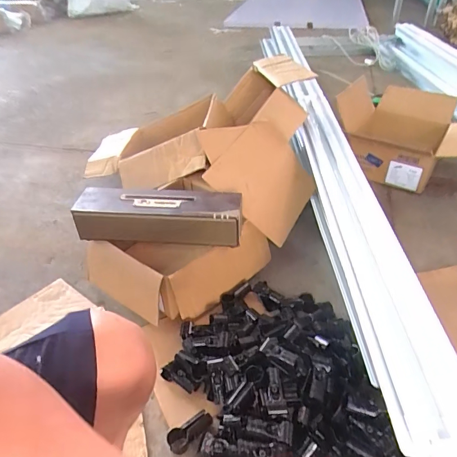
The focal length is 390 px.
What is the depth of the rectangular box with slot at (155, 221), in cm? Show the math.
Edges: (70, 212), (241, 220)
True span ≈ 39.7 cm
Span in pixels = √((241 - 70)² + (220 - 212)²) = 171 px
Depth = focal length × true span / span in pixels = 390 × 39.7 / 171 = 90.5 cm
